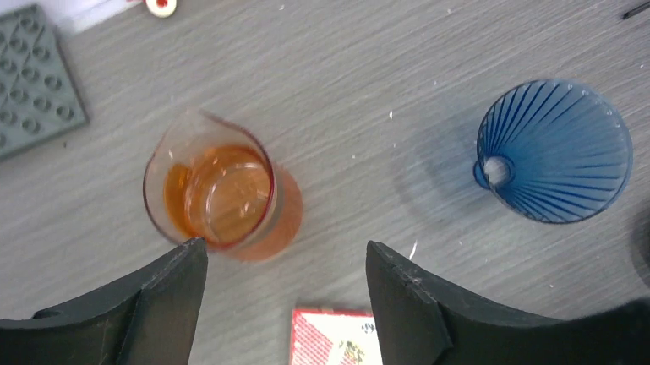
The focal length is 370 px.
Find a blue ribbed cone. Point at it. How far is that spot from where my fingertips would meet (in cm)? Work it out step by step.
Where the fingertips would meet: at (285, 248), depth: about 14.9 cm
Blue ribbed cone: at (554, 145), depth: about 26.5 cm
Forward = object depth - fingertip depth = 26.5 - 14.9 = 11.6 cm
Right of the fingertips: about 19.5 cm
Down from the fingertips: about -6.1 cm
Straight-line distance = sqrt(forward^2 + right^2 + down^2) = sqrt(11.6^2 + 19.5^2 + (-6.1)^2) = 23.5 cm
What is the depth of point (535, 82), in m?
0.24
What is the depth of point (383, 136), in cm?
32.1
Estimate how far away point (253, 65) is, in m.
0.34
